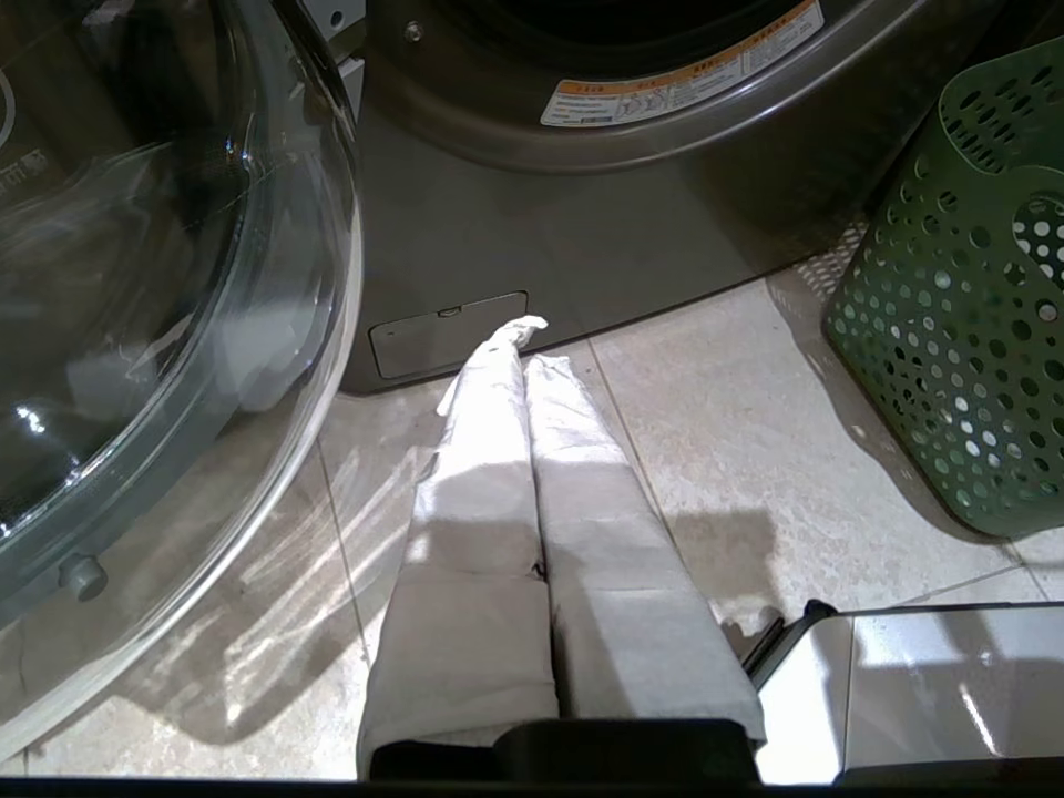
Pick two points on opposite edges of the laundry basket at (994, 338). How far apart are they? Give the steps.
Real size: about 44.9 cm
Edge pixels: (994, 61), (994, 534)
Size in pixels = 534 - 61 = 473 px
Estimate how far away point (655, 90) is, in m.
0.603
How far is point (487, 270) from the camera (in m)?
0.699
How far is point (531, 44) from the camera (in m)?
0.537
